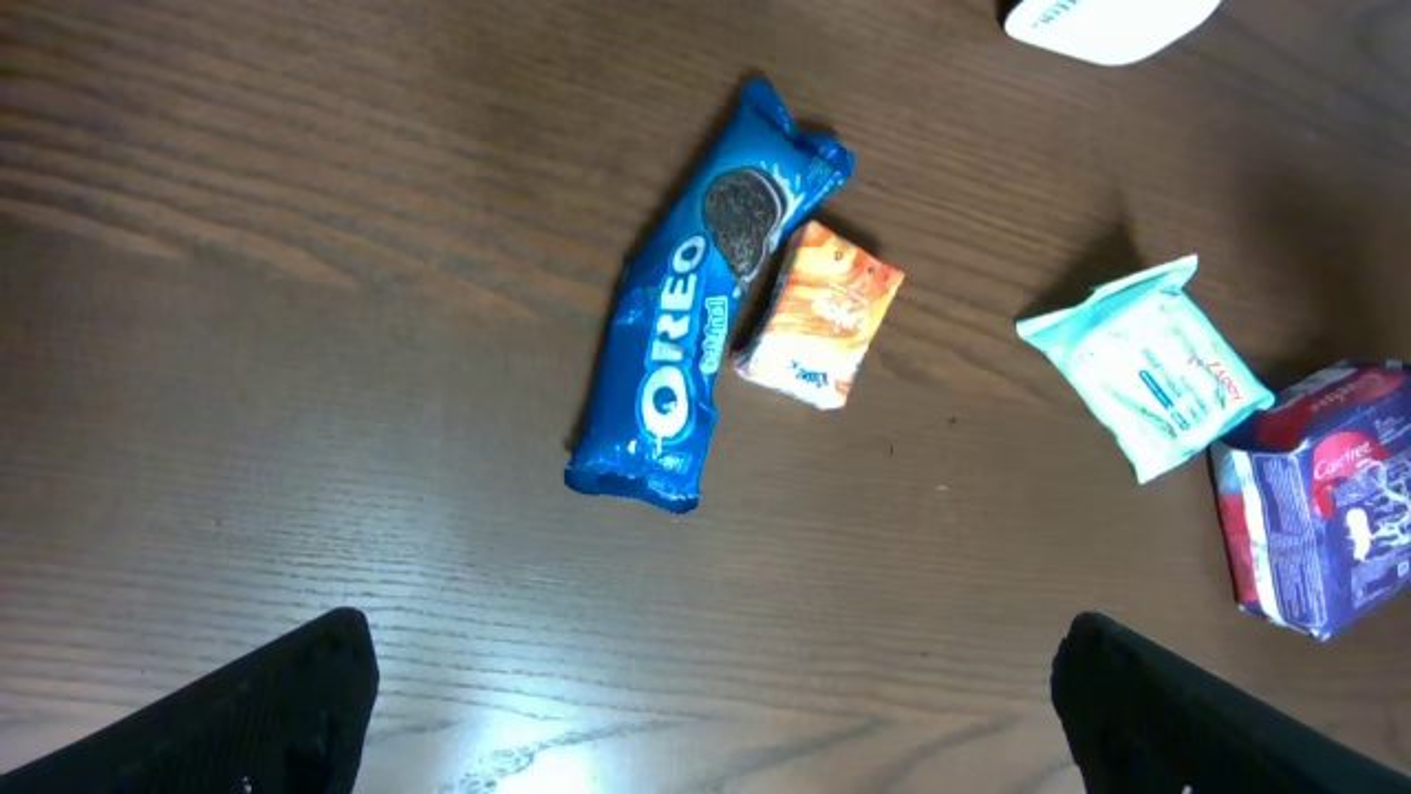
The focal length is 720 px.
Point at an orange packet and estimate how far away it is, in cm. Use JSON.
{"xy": [801, 360], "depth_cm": 31.8}
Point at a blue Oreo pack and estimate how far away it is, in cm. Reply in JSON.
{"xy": [772, 173], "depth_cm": 30.5}
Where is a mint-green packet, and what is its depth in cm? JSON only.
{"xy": [1134, 345], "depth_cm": 35.9}
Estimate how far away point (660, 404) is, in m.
0.301
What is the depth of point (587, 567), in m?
0.330
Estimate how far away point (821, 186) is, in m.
0.316
